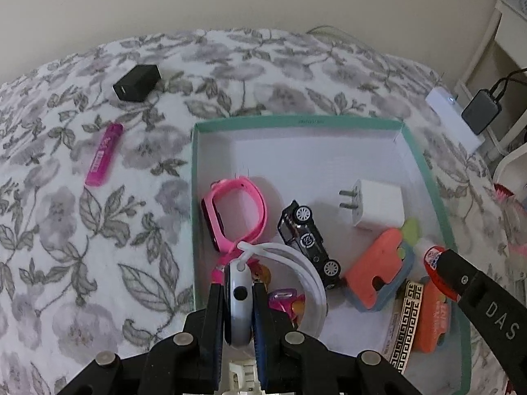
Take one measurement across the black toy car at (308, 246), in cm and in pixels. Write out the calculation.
Real span ≈ 6.9 cm
Edges: (287, 206), (331, 289)
Span in pixels = √((331 - 287)² + (289 - 206)²) = 94 px
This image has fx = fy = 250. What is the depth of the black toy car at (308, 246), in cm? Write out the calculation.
Depth = focal length × real span / span in pixels = 250 × 6.9 / 94 = 18.4 cm
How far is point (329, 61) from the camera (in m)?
0.31
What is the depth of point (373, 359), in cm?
6.5
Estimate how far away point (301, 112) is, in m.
0.27
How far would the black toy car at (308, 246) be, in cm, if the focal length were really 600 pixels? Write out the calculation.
Depth = focal length × real span / span in pixels = 600 × 6.9 / 94 = 44.0 cm
